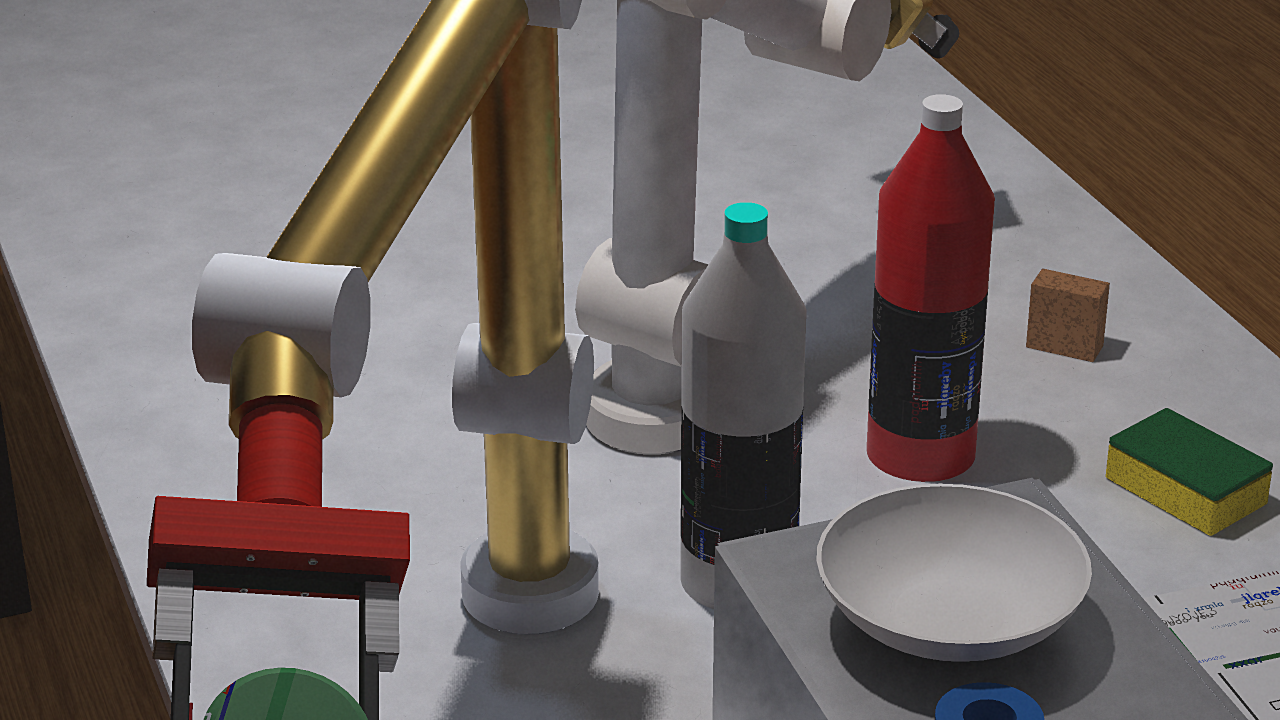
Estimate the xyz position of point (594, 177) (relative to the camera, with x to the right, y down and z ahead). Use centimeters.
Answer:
(-4.4, -17.6, 254.1)

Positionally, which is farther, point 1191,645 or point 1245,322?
point 1245,322

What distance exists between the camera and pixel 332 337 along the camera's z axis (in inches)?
59.55

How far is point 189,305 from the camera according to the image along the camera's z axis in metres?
2.333

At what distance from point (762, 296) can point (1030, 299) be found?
48.7 centimetres

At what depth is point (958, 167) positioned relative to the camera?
1.970 m

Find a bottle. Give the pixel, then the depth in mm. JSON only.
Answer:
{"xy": [739, 399], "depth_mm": 1846}

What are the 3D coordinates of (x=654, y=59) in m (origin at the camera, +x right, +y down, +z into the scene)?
(0.011, -0.226, 1.975)

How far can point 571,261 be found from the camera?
2.399 meters

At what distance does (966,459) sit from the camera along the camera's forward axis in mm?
2097

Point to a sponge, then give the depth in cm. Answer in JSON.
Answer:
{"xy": [1189, 471], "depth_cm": 203.1}

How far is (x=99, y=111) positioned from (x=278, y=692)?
1.439 m

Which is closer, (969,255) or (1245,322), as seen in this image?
(969,255)

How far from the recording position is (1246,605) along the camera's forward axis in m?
1.948

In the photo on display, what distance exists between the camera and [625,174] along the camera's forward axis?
2.032 m

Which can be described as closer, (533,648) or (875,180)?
(533,648)

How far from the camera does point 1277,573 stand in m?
1.982

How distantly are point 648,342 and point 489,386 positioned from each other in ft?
0.898

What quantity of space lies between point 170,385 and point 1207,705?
3.227 feet
